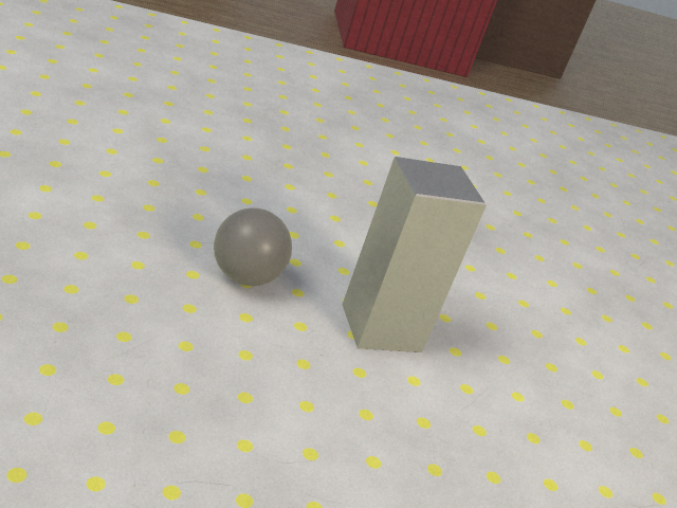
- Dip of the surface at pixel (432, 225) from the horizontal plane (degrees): 90
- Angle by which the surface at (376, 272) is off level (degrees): 90
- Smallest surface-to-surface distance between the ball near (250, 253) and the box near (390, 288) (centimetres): 3.6
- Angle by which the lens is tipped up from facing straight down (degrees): 58
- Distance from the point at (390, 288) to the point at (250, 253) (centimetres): 7.6
